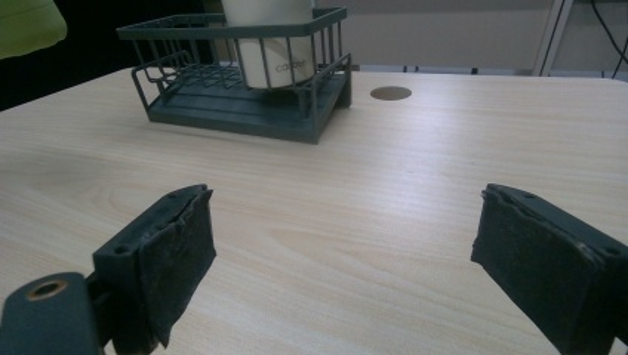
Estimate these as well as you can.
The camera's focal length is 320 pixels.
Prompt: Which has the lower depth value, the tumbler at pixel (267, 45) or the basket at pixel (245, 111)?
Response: Of the tumbler at pixel (267, 45) and the basket at pixel (245, 111), the camera is closer to the tumbler.

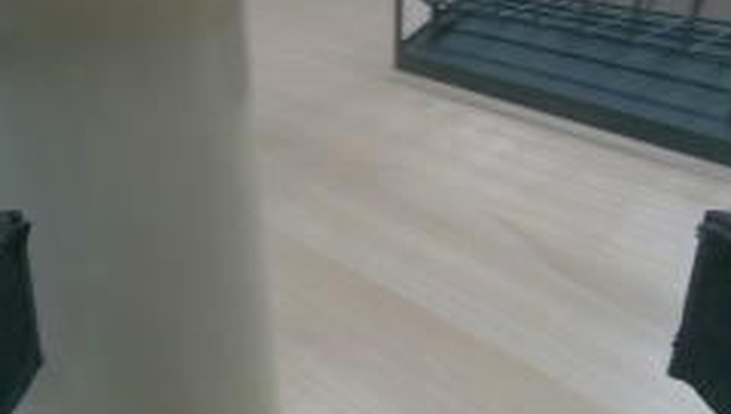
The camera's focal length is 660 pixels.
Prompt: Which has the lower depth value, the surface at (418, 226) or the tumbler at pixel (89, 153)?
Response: Of the surface at (418, 226) and the tumbler at pixel (89, 153), the camera is closer to the tumbler at pixel (89, 153).

